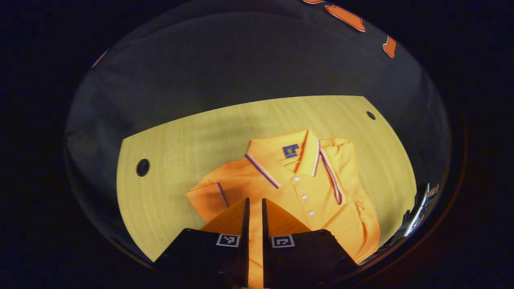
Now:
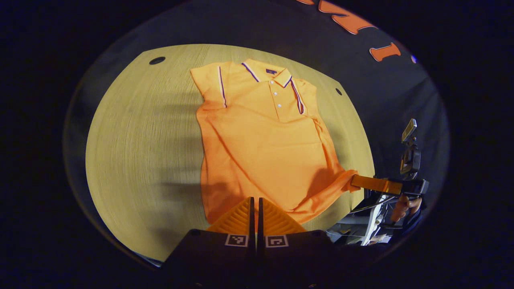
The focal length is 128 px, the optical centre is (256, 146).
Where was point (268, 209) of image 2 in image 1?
on the gripper
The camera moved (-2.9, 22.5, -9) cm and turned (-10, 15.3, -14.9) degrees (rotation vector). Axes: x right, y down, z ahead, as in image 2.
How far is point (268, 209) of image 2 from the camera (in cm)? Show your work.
Match in image 1: it moves with the camera, so can't triangulate
Depth ≈ 11.3 cm
